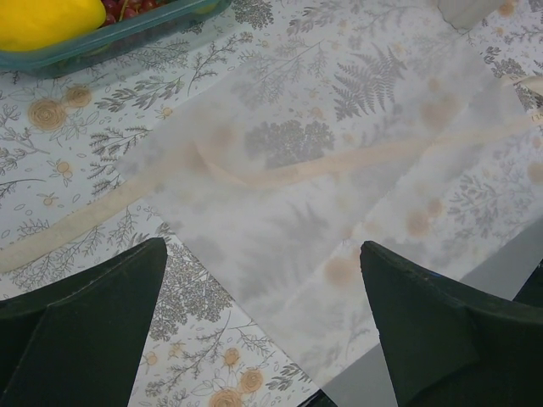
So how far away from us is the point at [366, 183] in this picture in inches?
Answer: 18.7 in.
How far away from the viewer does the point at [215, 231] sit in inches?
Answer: 16.4 in.
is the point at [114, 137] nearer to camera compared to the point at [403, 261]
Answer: Nope.
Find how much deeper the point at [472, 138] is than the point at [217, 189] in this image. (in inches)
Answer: 4.3 in.
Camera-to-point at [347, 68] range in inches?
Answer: 19.3 in.
